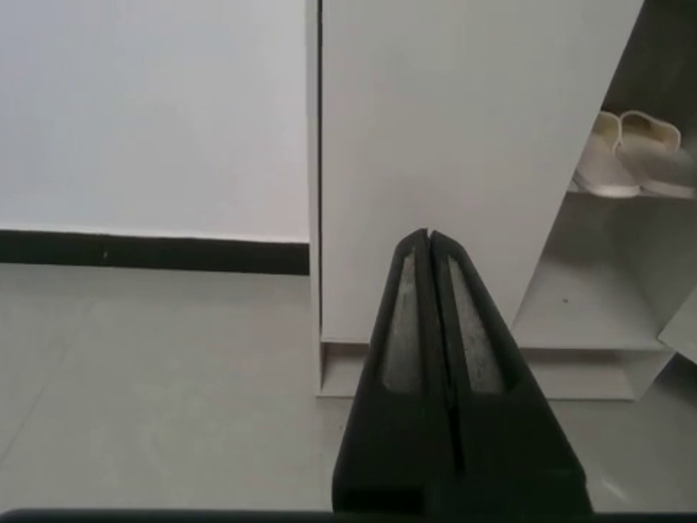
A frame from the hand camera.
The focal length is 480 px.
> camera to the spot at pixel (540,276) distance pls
29.1 inches
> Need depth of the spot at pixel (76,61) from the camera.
27.2 inches
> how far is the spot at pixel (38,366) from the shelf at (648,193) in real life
35.6 inches
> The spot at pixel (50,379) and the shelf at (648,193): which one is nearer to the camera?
the shelf at (648,193)
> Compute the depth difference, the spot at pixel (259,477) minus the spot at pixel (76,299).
-9.0 inches
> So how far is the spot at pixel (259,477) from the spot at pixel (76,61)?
24.5 inches
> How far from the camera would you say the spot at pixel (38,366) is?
30.6 inches
